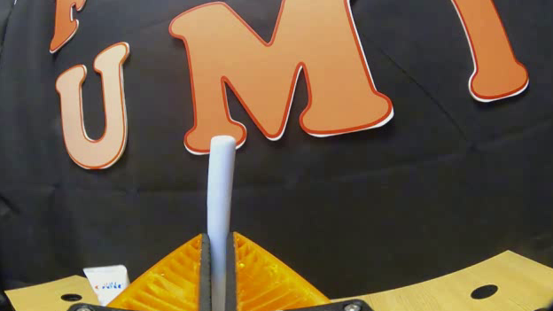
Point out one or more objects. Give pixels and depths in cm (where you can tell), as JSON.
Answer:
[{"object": "toothpaste tube", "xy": [107, 283]}, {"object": "desktop", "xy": [467, 308]}, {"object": "toothbrush handle", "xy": [221, 185], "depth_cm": 13.8}]

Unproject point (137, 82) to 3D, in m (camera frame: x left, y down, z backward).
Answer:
(0.294, -0.179, -0.561)

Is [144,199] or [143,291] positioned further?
[144,199]

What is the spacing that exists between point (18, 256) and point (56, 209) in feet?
0.965

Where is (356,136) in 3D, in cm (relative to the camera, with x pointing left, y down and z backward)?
(-13.1, -3.4, -46.1)

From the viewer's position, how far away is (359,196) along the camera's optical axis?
1.547ft

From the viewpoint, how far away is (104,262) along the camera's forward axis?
2.073 feet

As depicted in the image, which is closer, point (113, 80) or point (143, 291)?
point (143, 291)

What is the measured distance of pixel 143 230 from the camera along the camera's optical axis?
0.585 meters

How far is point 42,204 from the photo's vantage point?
2.253 feet

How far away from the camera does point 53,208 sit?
687mm

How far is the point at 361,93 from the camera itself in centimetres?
44.8

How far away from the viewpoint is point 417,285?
0.460m

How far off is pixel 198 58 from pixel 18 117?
71.4cm

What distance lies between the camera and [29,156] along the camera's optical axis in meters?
0.687

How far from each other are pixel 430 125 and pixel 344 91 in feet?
0.522

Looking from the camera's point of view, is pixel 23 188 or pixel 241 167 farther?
pixel 23 188

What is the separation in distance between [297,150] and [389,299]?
0.367 m
